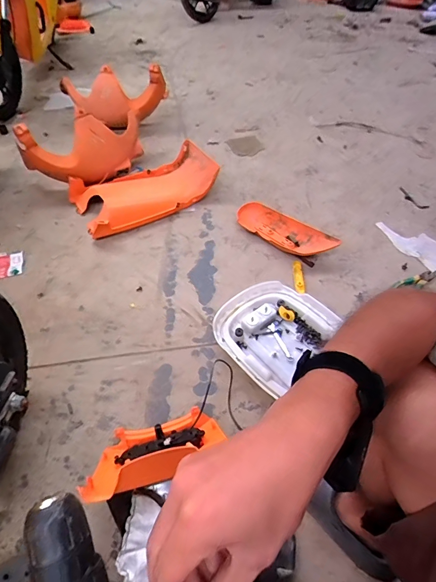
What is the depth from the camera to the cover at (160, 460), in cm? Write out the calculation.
Edge pixels: (76, 487), (226, 437)
Actual size across the view ~ 28.9 cm
Apparent size = sqrt((226 - 76)**2 + (487 - 437)**2) = 158 px
Focal length ~ 350 px
Depth = focal length * actual size / apparent size = 350 * 28.9 / 158 = 64.0 cm
